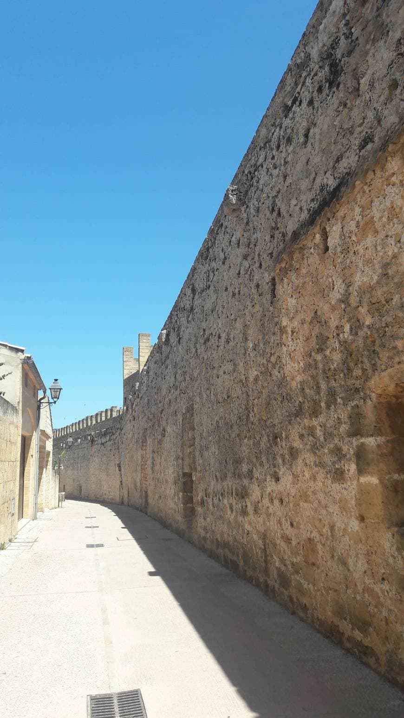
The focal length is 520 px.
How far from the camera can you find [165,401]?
400 inches

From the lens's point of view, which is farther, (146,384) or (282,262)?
(146,384)

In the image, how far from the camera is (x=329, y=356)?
328 cm

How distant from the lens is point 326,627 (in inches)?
130

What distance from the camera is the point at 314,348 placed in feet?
11.5

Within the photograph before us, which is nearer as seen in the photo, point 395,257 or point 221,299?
point 395,257

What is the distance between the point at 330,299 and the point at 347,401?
65 centimetres

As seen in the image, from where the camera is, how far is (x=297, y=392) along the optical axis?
379 centimetres

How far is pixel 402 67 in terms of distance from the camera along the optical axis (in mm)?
2572

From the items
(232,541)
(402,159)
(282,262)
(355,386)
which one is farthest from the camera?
(232,541)

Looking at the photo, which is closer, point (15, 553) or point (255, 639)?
point (255, 639)

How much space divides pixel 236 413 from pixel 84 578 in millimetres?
2448

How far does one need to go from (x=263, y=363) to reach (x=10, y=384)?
617 centimetres

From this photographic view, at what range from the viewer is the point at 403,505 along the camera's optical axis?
2.67m

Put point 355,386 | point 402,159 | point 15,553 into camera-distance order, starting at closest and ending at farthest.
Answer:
point 402,159 < point 355,386 < point 15,553

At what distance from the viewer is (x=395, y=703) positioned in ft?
8.05

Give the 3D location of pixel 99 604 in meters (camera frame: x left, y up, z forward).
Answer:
(0.89, -2.14, 4.57)

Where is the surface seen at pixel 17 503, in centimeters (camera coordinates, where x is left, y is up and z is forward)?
(332, -260, 941)

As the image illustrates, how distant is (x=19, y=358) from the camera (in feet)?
30.8

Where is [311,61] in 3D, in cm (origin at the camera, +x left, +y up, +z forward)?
(-78, 210, 369)

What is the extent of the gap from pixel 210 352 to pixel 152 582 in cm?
272

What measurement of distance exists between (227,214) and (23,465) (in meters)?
8.63

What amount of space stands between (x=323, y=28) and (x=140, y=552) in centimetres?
636
